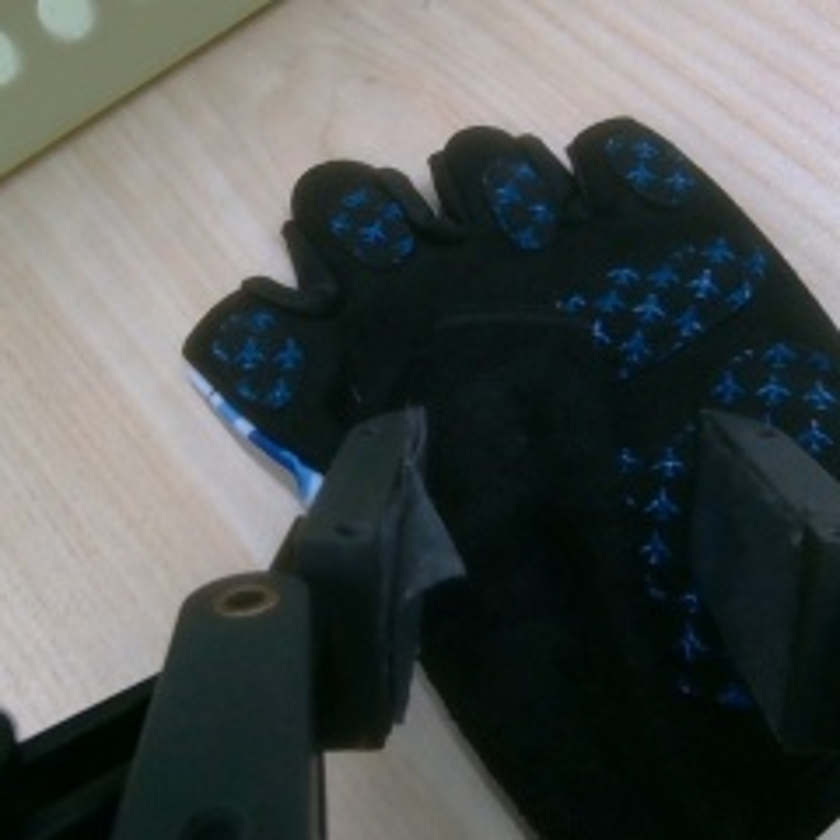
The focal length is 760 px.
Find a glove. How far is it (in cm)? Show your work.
Location: (568, 309)
Endpoints: (427, 602), (821, 311)
Apparent size = √((821 − 427)² + (602 − 311)²) = 490 px
Physical size ≈ 6.1 cm
Distance = focal length × physical size ÷ apparent size = 760 × 6.1 ÷ 490 = 9.5 cm
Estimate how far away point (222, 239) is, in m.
0.138
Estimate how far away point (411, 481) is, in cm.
8.5
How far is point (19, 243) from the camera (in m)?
0.138
